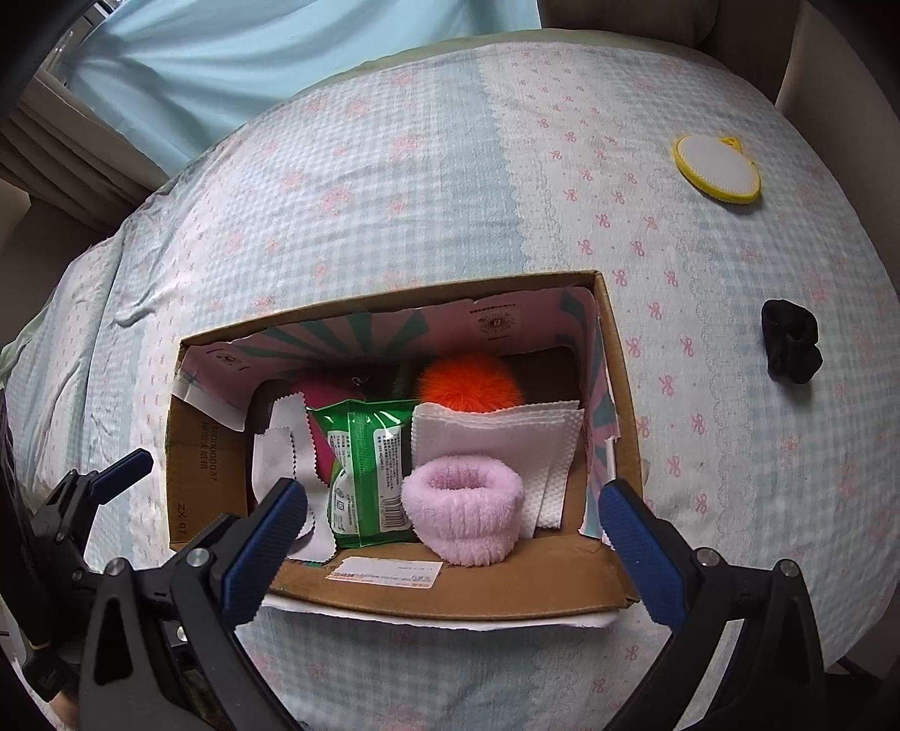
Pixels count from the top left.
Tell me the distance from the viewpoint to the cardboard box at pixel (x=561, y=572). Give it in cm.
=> 16.0 cm
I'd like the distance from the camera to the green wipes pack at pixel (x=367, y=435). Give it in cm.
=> 20.6 cm
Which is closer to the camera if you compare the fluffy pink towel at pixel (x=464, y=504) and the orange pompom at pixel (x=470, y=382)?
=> The fluffy pink towel
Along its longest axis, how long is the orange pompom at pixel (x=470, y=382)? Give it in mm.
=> 60 mm
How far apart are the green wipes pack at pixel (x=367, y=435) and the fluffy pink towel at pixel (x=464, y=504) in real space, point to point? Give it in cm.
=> 7.3 cm
